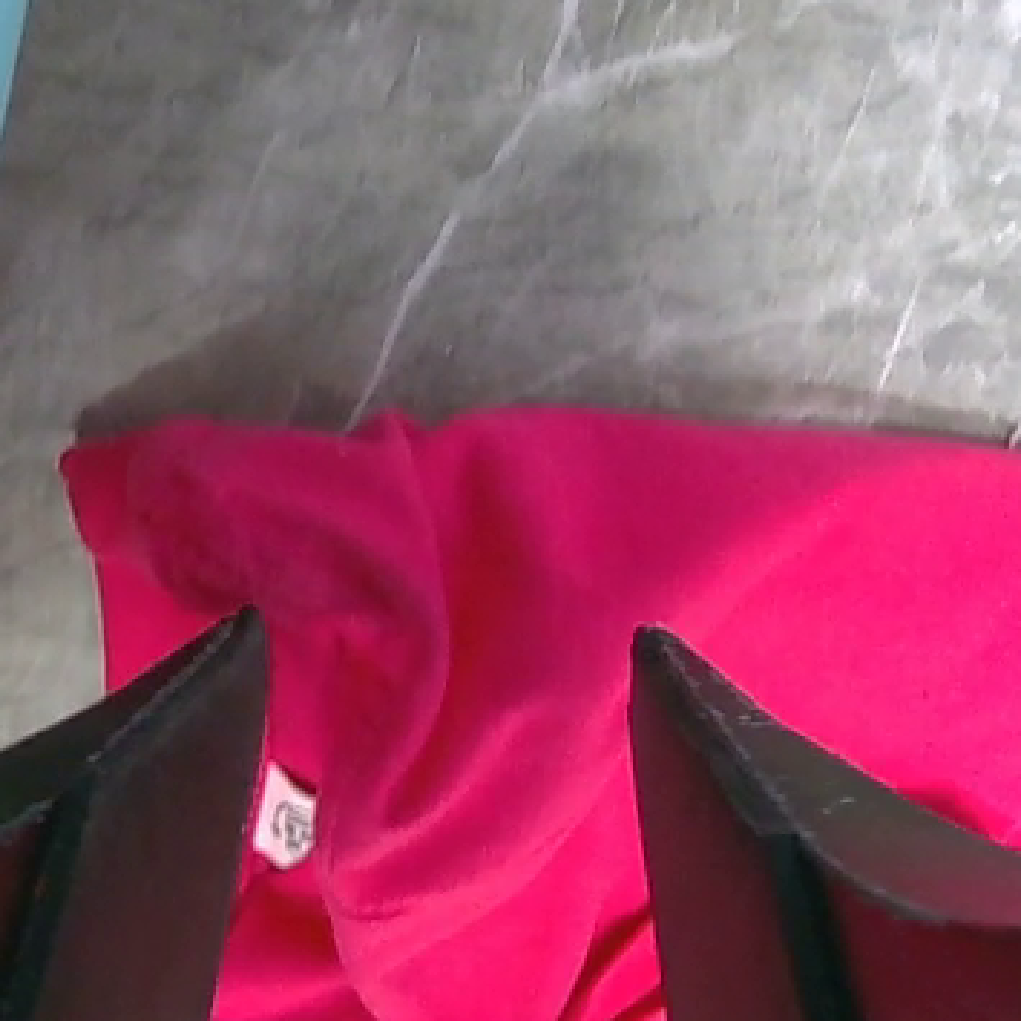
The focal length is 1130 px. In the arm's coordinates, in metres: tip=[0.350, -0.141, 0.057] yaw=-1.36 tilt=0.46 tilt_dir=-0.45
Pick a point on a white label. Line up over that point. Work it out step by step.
White label: pixel (286, 812)
Going straight down, the gripper lands at: (417, 580)
Error right in the picture ≈ -0.021 m
Error up in the picture ≈ -0.067 m
Picture right, in the arm's axes = (cos(yaw), sin(yaw)) = (cos(-1.36), sin(-1.36)) = (0.209, -0.978)
Picture up, in the arm's axes = (-sin(yaw), cos(yaw)) = (0.978, 0.209)
Move = error right × picture right + error up × picture up = -0.021 × (0.209, -0.978) + (-0.067) × (0.978, 0.209) = (-0.070, 0.007) m
New position = tip + move = (0.350, -0.141) + (-0.070, 0.007) = (0.280, -0.134) m
Length of the move = √((-0.070)² + 0.007²) = 0.070 m
Lined up before the move (within 0.02 m)? 0.070 ≥ 0.02, so no
